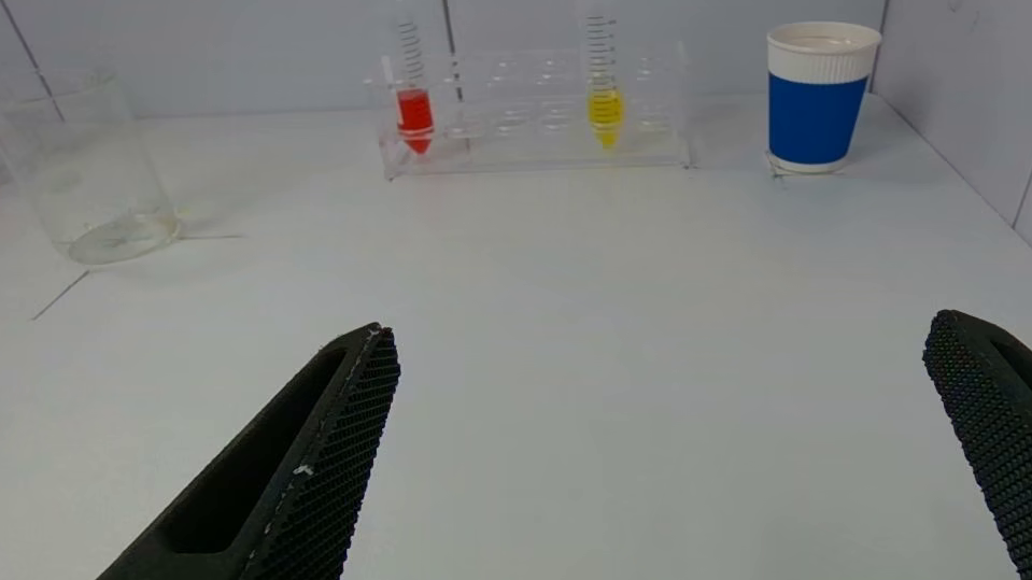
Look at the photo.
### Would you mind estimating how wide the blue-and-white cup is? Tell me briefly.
Maybe 63mm.

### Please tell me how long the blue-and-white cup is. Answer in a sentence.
I'd put the blue-and-white cup at 111mm.

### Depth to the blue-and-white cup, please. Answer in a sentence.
The depth is 458mm.

